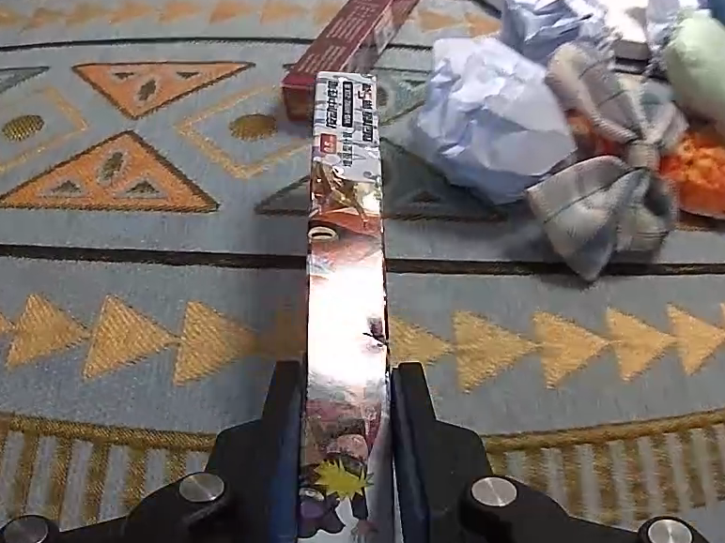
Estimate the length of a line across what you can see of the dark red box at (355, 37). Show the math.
Actual size ≈ 2.7 cm
Endpoints: (332, 17), (379, 57)
Apparent size = √((379 − 332)² + (57 − 17)²) = 62 px
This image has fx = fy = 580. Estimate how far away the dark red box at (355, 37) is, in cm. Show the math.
Distance = focal length × actual size / apparent size = 580 × 2.7 / 62 = 25.3 cm
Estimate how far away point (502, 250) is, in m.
0.189
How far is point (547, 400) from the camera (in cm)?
15.4
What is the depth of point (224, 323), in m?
0.164
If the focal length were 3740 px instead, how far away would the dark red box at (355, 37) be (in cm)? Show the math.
Distance = focal length × actual size / apparent size = 3740 × 2.7 / 62 = 162.9 cm
